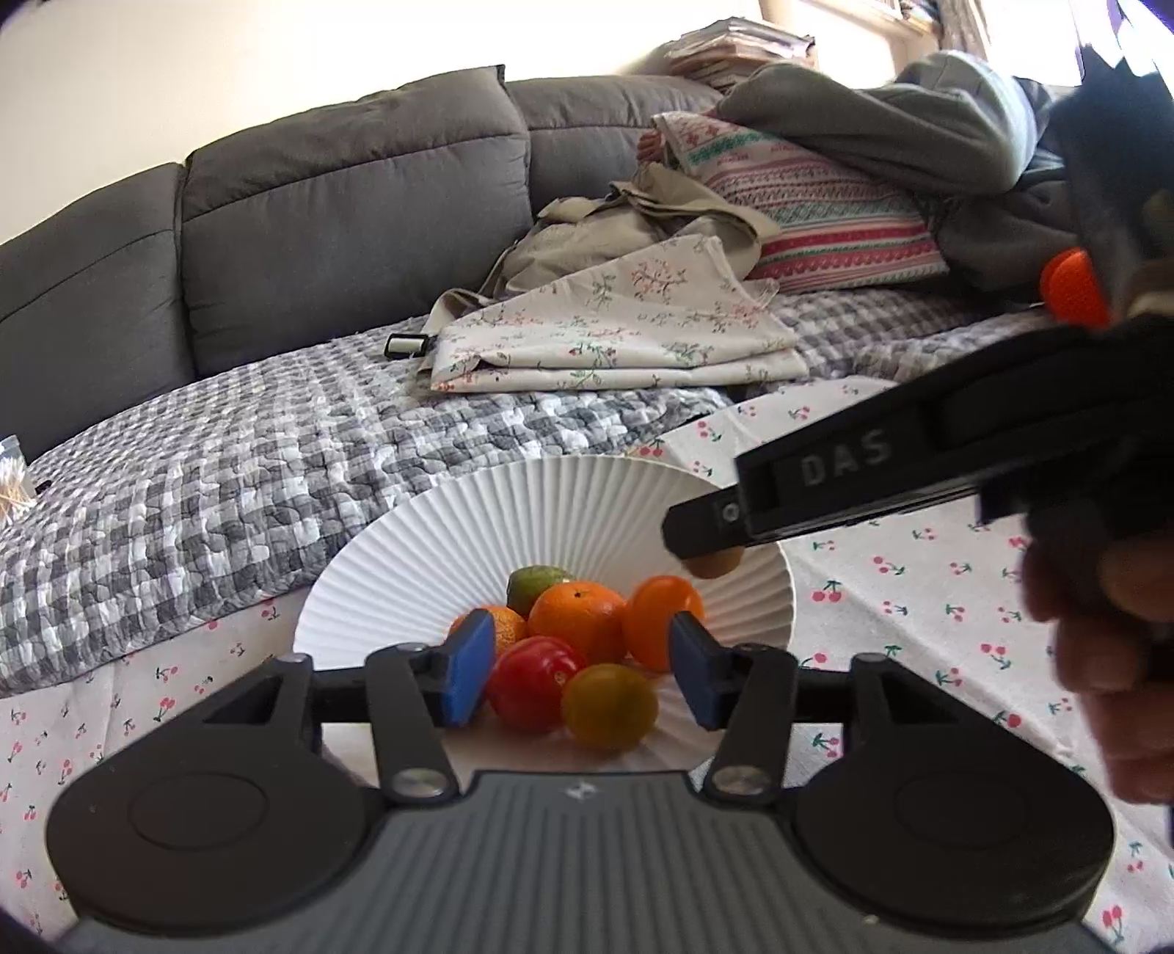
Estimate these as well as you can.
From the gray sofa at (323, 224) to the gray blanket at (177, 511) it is 559 mm.
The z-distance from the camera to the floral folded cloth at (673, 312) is 500 mm.
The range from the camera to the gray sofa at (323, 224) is 663 mm.
